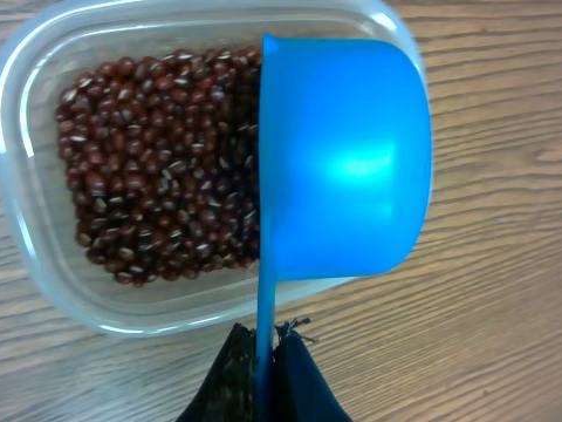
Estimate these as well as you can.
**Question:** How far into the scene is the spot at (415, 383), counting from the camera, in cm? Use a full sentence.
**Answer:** The distance from the camera to the spot at (415, 383) is 28.0cm.

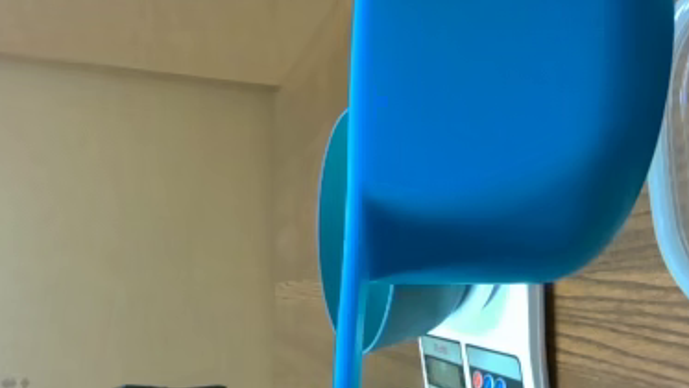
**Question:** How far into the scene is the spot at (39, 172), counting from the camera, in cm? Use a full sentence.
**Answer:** The distance from the camera to the spot at (39, 172) is 108.2cm.

